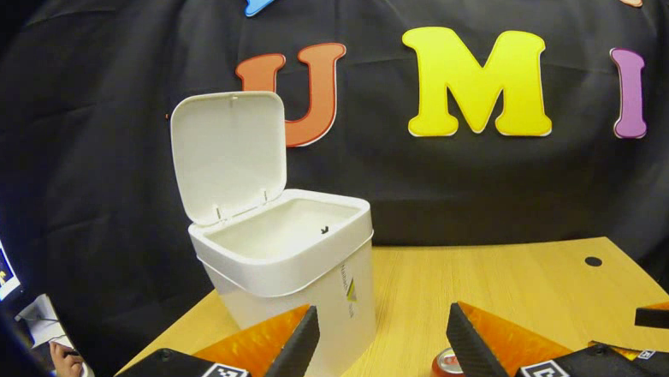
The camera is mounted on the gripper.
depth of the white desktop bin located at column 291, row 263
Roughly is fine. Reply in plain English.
It's roughly 24 cm from the lens.
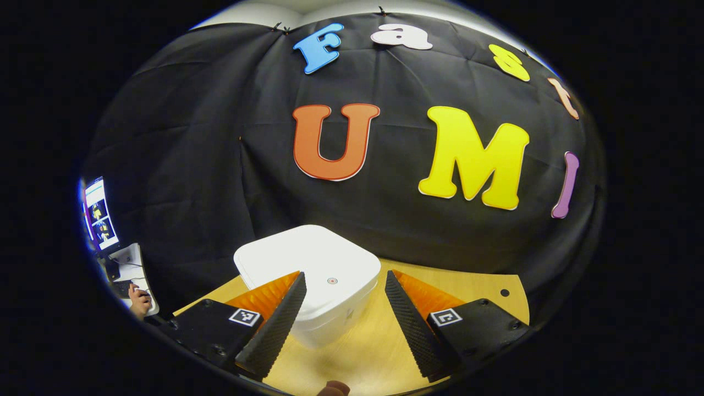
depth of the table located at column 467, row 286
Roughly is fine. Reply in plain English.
It's roughly 47 cm from the lens.
